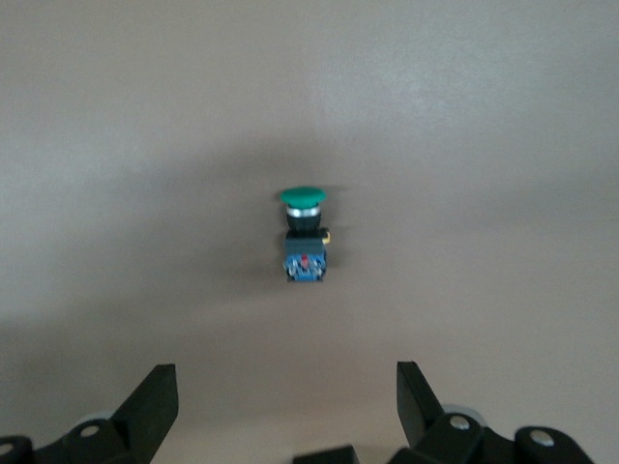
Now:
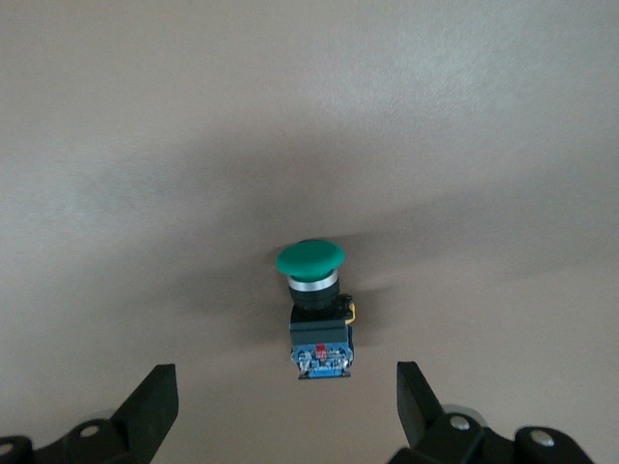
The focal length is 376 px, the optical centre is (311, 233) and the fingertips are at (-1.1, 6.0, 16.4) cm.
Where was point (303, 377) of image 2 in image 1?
[290, 279]
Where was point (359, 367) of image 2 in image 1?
[329, 283]
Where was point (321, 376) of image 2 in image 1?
[303, 279]
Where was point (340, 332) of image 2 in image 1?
[319, 247]
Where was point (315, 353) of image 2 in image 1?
[300, 261]
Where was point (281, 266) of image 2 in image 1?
[283, 196]
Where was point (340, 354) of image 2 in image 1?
[317, 264]
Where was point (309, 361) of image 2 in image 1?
[295, 267]
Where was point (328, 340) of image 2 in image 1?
[310, 252]
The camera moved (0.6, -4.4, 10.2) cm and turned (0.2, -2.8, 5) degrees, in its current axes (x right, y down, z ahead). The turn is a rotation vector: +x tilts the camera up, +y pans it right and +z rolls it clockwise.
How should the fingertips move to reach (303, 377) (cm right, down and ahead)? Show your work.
In image 1: (290, 279)
Lens distortion: small
With the camera's turn undone = (290, 279) rotated by (-0.2, 2.8, -5) degrees = (313, 281)
Disparity in y = 281 − 377 = -96 px
Pixels from centre = 281 − 233 = 48 px
Depth = (focal length × move down − pixels from centre × move ahead) ÷ disparity = (376 × (-4.4) − 48 × 10.2) ÷ (-96) = (-1654.4 − 489.6) ÷ (-96) = -2144 ÷ (-96) = 22.3 cm
Right of the camera = (x − centre x) × depth ÷ focal length = (303 − 311) × 22.3 ÷ 376 = -0.5 cm
Down from the camera = (y − centre y) × depth ÷ focal length = (377 − 233) × 22.3 ÷ 376 = 8.5 cm
From the fingertips = (right, down, depth) − fingertips = (-0.5, 8.5, 22.3) − (-1.1, 6.0, 16.4) = (0.6, 2.5, 5.9) cm
If I closed now, would that point be between the fingertips? no
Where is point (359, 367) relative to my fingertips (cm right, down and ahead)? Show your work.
In image 1: (329, 283)
Lens distortion: small
With the camera's turn undone = (329, 283) rotated by (-0.2, 2.8, -5) degrees = (352, 282)
Disparity in y = 282 − 367 = -85 px
Pixels from centre = 282 − 233 = 49 px
Depth = (focal length × move down − pixels from centre × move ahead) ÷ disparity = (376 × (-4.4) − 49 × 10.2) ÷ (-85) = (-1654.4 − 499.8) ÷ (-85) = -2154.2 ÷ (-85) = 25.3 cm
Right of the camera = (x − centre x) × depth ÷ focal length = (359 − 311) × 25.3 ÷ 376 = 3.2 cm
Down from the camera = (y − centre y) × depth ÷ focal length = (367 − 233) × 25.3 ÷ 376 = 9.0 cm
From the fingertips = (right, down, depth) − fingertips = (3.2, 9.0, 25.3) − (-1.1, 6.0, 16.4) = (4.3, 3.0, 8.9) cm
If I closed now, would that point be between the fingertips? no
